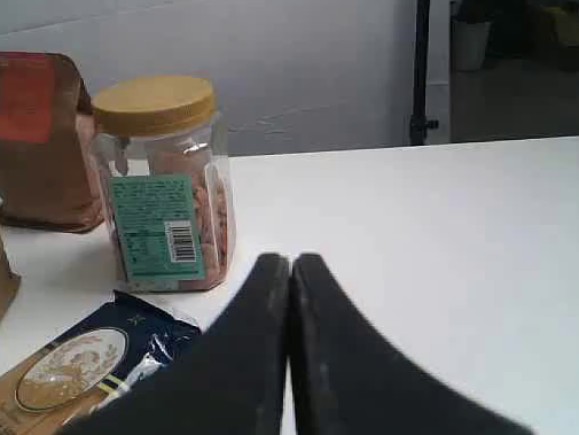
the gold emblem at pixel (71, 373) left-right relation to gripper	Left.
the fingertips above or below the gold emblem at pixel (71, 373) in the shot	Above.
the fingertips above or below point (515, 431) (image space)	Above.
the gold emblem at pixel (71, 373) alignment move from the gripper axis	Left by 13.3 centimeters and down by 17.8 centimeters.
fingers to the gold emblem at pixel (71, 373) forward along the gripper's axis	19.4 centimeters.
